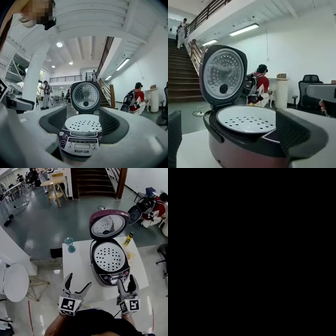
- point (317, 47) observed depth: 2.24 m
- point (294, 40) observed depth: 2.54 m
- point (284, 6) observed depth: 2.14 m
